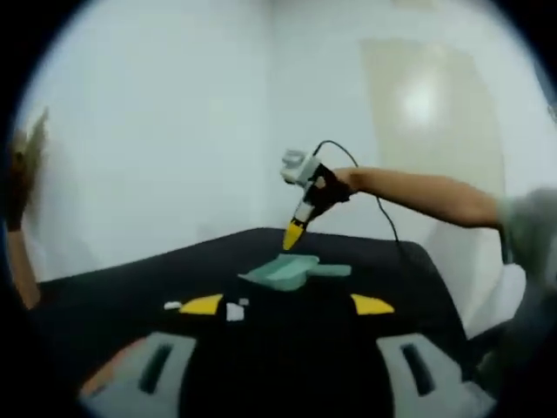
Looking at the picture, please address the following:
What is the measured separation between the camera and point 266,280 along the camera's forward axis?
300 millimetres

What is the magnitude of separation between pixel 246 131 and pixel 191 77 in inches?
13.75

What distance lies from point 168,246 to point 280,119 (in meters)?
0.69

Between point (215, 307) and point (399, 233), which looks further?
point (399, 233)

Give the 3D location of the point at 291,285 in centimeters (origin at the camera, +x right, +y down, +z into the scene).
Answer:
(0.7, 12.7, 29.4)

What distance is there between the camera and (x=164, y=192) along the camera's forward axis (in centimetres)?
44.3

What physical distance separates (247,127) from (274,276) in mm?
657

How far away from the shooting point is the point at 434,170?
0.48m

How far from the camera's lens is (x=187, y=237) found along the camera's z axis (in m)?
0.52

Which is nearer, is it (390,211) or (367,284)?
(367,284)

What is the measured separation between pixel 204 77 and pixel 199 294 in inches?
27.14

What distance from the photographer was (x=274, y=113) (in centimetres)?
77.1

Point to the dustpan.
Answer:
(284, 271)

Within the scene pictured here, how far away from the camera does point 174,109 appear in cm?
42.4

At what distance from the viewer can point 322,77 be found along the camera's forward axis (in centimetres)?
64.0

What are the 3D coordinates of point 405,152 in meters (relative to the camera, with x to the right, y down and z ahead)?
(0.421, -0.207, 0.531)

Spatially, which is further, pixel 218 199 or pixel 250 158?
pixel 250 158

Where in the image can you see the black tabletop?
(105, 287)

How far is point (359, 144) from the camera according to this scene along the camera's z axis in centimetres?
61.6
